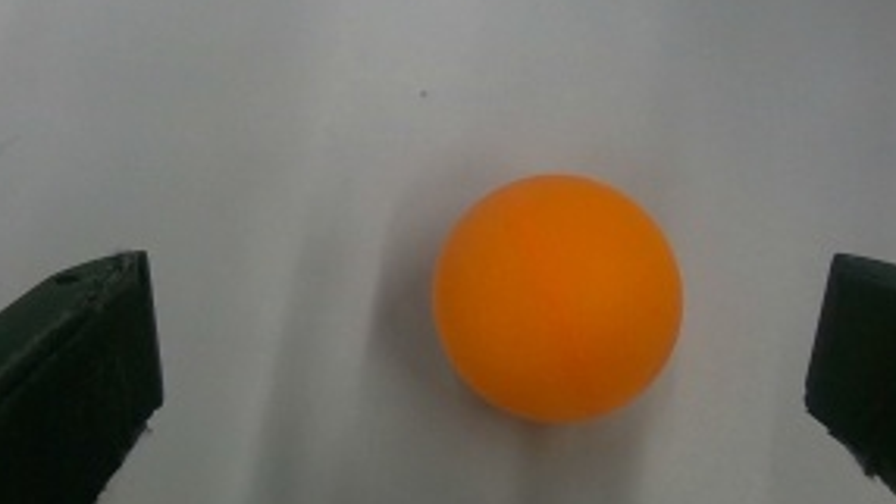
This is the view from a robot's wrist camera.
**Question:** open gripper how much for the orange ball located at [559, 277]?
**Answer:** About 3.6 centimetres, judging by the image.

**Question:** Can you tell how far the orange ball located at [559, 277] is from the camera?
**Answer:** 9.3 centimetres, roughly.

